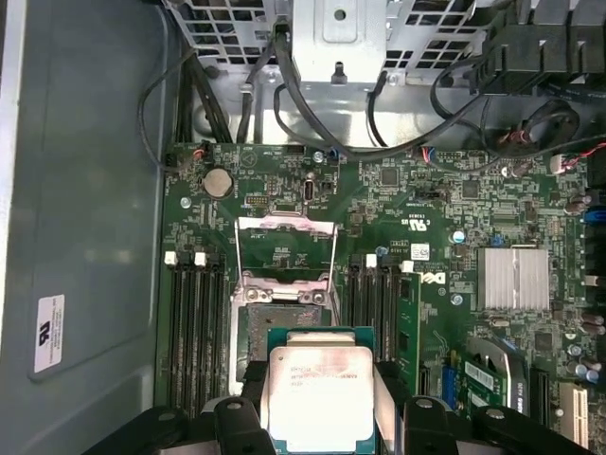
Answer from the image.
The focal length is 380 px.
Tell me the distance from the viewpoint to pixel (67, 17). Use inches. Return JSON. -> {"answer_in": 6.3}
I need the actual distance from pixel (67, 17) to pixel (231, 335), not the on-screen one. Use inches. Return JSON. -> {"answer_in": 7.9}
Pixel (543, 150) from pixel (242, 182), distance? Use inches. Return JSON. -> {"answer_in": 8.4}
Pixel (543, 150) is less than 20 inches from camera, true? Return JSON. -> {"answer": true}
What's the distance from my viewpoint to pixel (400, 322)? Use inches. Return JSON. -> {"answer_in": 9.9}
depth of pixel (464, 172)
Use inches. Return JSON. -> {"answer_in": 10.5}
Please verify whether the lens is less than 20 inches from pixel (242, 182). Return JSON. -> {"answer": true}
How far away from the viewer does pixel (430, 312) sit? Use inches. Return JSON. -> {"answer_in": 10.4}
